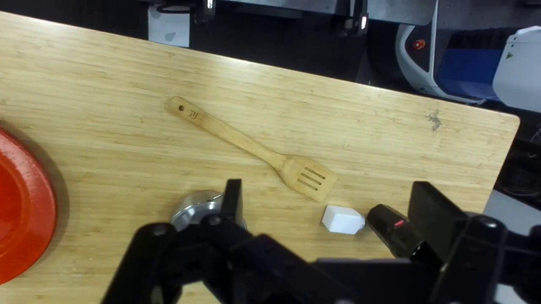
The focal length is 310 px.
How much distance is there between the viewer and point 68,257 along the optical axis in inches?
18.21

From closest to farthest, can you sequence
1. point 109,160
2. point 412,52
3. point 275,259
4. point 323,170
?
point 275,259
point 109,160
point 323,170
point 412,52

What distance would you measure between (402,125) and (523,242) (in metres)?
0.46

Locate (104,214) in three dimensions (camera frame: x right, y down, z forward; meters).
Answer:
(-0.244, 0.089, 0.456)

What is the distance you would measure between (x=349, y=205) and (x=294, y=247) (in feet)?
0.41

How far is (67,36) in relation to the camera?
14.63 inches

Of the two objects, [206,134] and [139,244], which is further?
[206,134]

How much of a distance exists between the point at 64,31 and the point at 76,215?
25.0 cm

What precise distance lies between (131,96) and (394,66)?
3.581 feet

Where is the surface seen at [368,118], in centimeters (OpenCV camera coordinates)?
(16.3, -5.9, 51.9)

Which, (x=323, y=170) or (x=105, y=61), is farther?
(x=323, y=170)

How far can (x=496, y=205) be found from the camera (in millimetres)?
1158

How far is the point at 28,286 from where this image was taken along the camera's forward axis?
46.1 centimetres

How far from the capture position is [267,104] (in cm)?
46.4

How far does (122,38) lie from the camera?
386mm

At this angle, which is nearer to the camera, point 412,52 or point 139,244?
point 139,244

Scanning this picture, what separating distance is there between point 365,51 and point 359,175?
0.93 m

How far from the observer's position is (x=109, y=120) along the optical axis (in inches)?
16.33

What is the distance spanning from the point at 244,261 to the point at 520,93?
1105 millimetres

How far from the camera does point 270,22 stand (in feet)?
3.87

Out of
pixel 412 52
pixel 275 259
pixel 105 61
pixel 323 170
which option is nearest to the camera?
pixel 275 259

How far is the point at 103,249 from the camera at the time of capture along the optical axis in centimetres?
47.3

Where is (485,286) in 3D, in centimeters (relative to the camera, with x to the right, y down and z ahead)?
(5.3, 3.3, 7.6)
